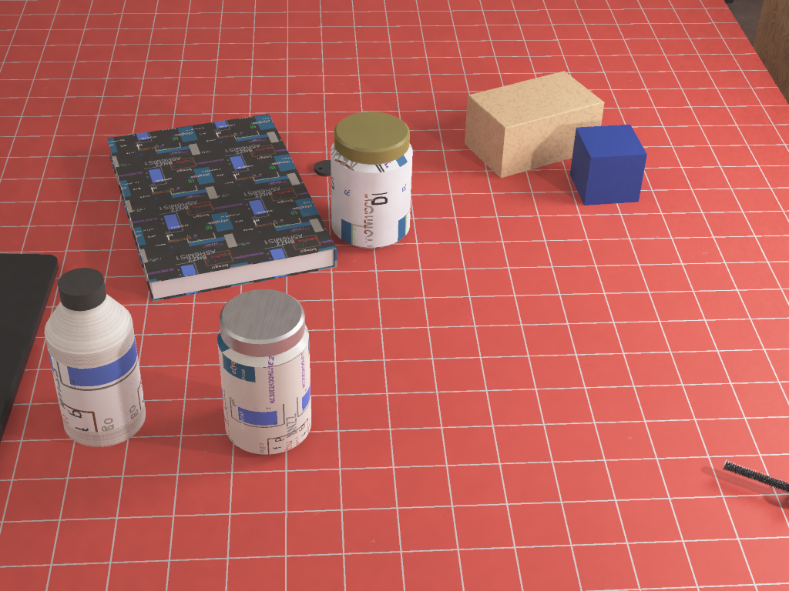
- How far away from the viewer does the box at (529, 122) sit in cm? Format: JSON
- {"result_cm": 112.4}
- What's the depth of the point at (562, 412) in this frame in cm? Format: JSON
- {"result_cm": 90.6}
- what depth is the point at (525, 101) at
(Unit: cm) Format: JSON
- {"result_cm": 115.2}
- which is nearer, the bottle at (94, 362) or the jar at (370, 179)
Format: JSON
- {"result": "bottle"}
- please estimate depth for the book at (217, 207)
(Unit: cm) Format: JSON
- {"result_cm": 106.7}
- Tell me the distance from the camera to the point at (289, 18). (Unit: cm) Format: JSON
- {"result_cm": 139.5}
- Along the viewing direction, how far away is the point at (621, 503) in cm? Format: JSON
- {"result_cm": 83.9}
